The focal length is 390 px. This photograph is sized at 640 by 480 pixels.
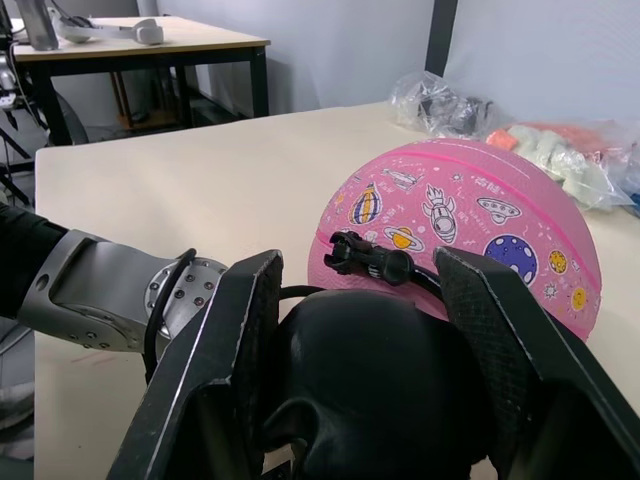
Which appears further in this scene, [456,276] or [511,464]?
[456,276]

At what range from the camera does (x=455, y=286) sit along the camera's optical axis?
8.6 cm

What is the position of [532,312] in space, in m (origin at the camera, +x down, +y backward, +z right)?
(0.012, -0.064, 0.036)

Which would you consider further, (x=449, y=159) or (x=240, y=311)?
(x=449, y=159)

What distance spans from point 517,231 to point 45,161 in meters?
0.683

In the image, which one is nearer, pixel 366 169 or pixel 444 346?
pixel 444 346

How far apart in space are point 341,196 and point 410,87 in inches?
25.35

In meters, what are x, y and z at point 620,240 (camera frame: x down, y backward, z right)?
(0.001, -0.449, 0.362)

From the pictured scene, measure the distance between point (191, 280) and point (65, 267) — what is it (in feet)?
0.218

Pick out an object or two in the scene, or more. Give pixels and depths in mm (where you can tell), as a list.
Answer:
- black handle (380,401): 62 mm
- small black needle fitting (366,256)

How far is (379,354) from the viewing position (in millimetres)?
68

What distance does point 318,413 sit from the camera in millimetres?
61

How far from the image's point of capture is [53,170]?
0.584m

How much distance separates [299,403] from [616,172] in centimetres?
59.8

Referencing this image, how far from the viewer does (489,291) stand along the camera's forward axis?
0.225ft

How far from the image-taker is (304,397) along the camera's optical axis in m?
0.063

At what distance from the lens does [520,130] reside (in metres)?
0.620

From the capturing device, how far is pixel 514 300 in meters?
0.066
